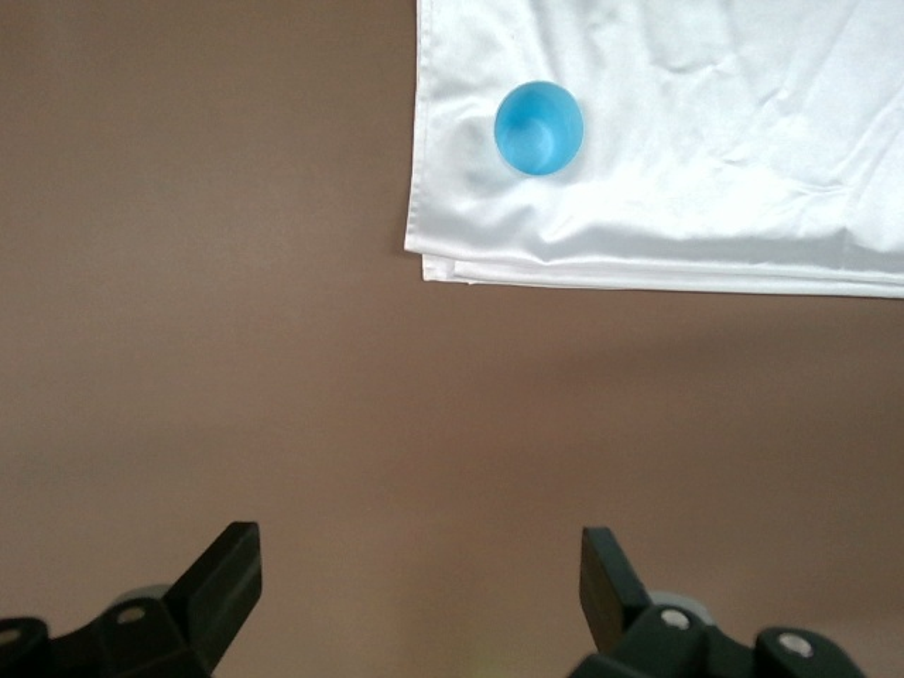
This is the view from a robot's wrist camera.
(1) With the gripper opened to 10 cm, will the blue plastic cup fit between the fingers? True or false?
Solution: True
